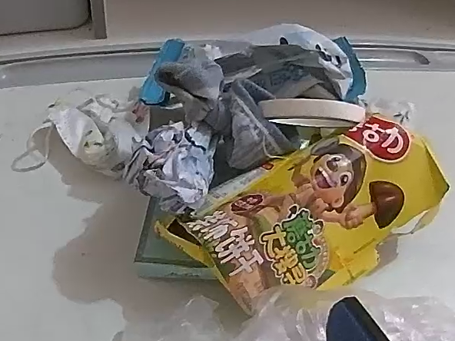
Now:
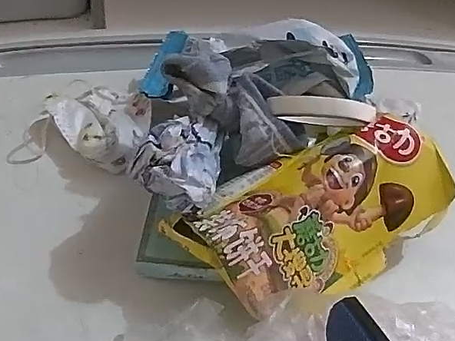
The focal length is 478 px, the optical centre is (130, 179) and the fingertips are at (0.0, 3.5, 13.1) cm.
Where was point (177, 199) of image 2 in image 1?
[170, 200]
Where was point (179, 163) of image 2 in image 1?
[171, 166]
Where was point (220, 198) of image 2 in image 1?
[214, 199]
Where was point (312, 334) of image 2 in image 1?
[301, 327]
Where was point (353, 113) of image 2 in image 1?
[342, 114]
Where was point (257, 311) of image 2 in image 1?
[249, 307]
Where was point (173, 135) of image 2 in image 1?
[165, 140]
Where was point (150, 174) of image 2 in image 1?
[144, 177]
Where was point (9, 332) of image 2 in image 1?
[13, 333]
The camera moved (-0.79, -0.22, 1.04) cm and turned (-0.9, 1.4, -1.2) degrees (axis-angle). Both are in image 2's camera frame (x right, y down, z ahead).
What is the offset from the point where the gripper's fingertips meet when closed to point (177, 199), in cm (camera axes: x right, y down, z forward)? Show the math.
In image 1: (170, 200)
Lens distortion: small
Corrected for the turn = (170, 200) rotated by (0.9, -1.4, 1.2) degrees = (158, 193)
Shift in x = 158 - 177 = -19 px
Pixels from centre = 158 - 130 = 28 px
Depth = (focal length × move right - pixels from centre × move ahead) / shift = (478 × (-0.79) - 28 × 1.04) / (-19) = (-377.62 - 29.12) / (-19) = -406.74 / (-19) = 21.4 cm
Right of the camera = (x - centre x) × depth / focal length = (177 - 130) × 21.4 / 478 = 2.1 cm
Down from the camera = (y - centre y) × depth / focal length = (199 - 179) × 21.4 / 478 = 0.9 cm
From the fingertips = (right, down, depth) - fingertips = (2.1, 0.9, 21.4) - (0.0, 3.5, 13.1) = (2.1, -2.6, 8.3) cm
Between the fingers? no
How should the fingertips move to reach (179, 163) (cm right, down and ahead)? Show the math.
In image 1: (171, 166)
Lens distortion: small
Corrected for the turn = (171, 166) rotated by (0.9, -1.4, 1.2) degrees = (160, 159)
Shift in x = 160 - 179 = -19 px
Pixels from centre = 160 - 130 = 30 px
Depth = (focal length × move right - pixels from centre × move ahead) / shift = (478 × (-0.79) - 30 × 1.04) / (-19) = (-377.62 - 31.2) / (-19) = -408.82 / (-19) = 21.5 cm
Right of the camera = (x - centre x) × depth / focal length = (179 - 130) × 21.5 / 478 = 2.2 cm
Down from the camera = (y - centre y) × depth / focal length = (163 - 179) × 21.5 / 478 = -0.7 cm
From the fingertips = (right, down, depth) - fingertips = (2.2, -0.7, 21.5) - (0.0, 3.5, 13.1) = (2.2, -4.2, 8.4) cm
Between the fingers? no
